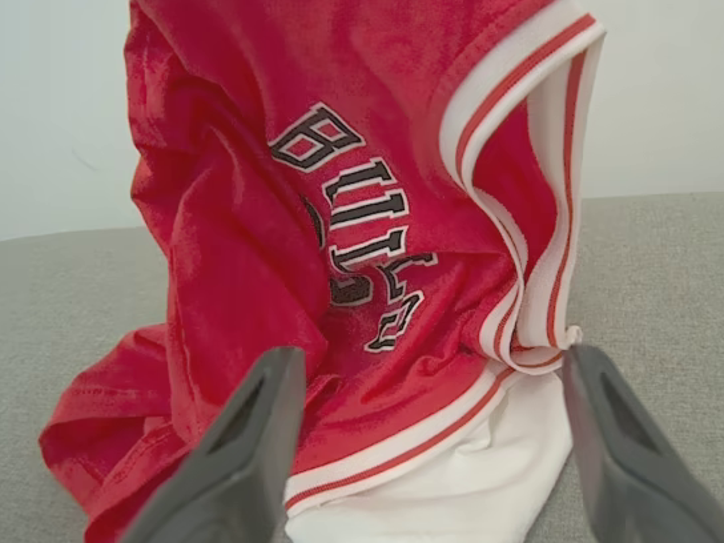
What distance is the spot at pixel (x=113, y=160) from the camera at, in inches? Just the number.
30.6
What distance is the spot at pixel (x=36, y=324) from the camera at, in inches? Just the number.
18.1
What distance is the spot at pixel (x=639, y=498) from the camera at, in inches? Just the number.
2.9
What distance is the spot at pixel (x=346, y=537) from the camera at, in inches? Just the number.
9.1
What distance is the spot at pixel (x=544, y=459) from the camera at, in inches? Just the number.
9.3
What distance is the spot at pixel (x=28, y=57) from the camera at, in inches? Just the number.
29.2
